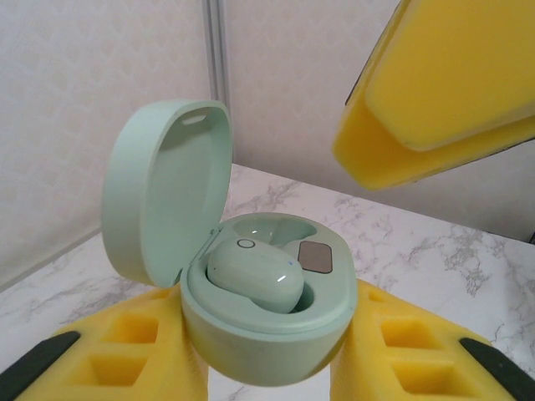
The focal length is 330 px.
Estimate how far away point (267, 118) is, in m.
0.81
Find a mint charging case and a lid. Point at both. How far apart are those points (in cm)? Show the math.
Mint charging case: pixel (267, 347), depth: about 5.7 cm
Lid: pixel (160, 191), depth: about 7.9 cm
Gap across the image: about 3.8 cm
Depth gap = 7.9 - 5.7 = 2.2 cm
Total distance = sqrt(gap across the image^2 + depth gap^2) = sqrt(3.8^2 + 2.2^2) = 4.4 cm
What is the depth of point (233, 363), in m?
0.06
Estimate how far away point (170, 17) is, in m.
0.65
